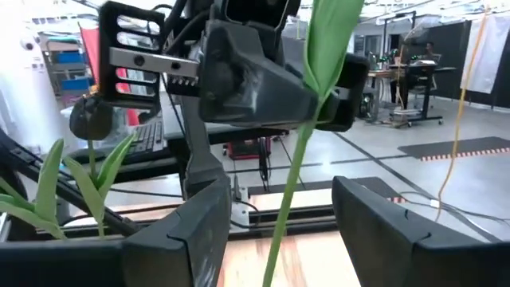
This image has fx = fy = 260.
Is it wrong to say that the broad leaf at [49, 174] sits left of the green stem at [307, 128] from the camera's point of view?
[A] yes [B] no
B

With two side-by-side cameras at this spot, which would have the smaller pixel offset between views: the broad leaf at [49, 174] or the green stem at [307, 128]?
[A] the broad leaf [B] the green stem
A

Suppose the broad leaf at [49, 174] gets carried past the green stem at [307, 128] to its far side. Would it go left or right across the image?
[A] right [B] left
A

